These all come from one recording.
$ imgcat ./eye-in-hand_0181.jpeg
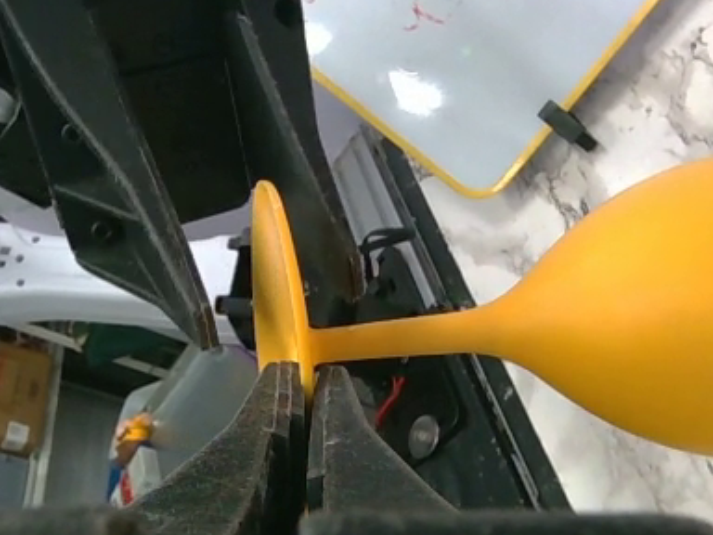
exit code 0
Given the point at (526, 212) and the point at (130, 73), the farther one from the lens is the point at (526, 212).
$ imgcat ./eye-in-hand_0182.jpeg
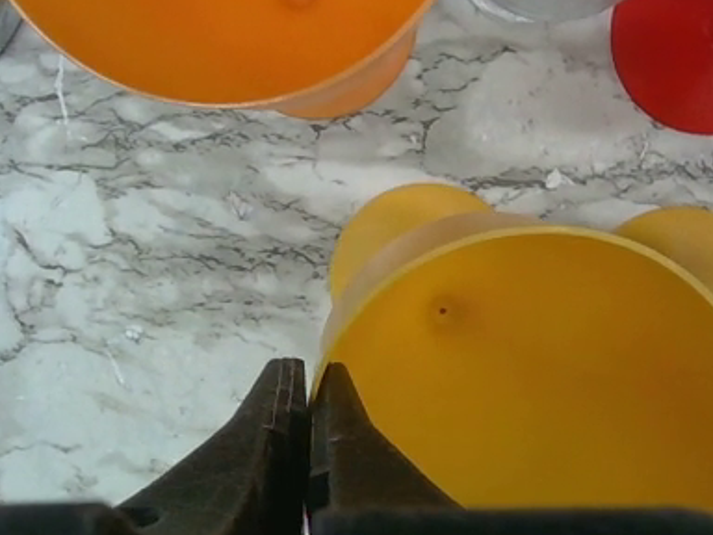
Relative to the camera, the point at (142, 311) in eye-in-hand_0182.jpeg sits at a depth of 29.6 centimeters.
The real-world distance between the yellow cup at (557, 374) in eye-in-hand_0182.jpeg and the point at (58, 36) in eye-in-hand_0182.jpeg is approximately 13.1 centimeters.
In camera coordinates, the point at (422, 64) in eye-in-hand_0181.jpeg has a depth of 50.0 centimeters.
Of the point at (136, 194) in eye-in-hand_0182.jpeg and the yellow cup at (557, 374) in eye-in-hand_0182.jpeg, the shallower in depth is the yellow cup at (557, 374) in eye-in-hand_0182.jpeg.
